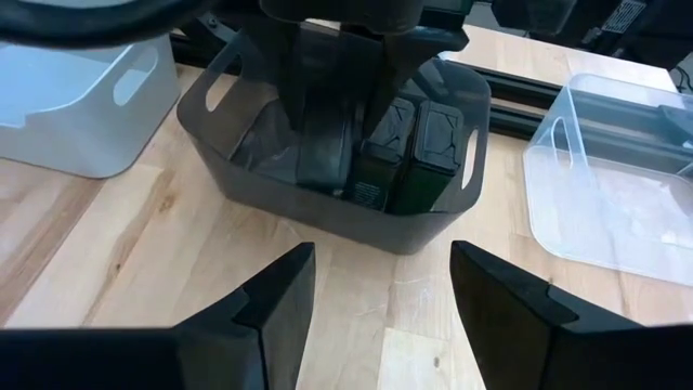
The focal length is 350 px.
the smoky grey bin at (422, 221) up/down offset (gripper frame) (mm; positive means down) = 34
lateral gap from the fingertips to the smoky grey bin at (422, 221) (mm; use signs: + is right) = 35
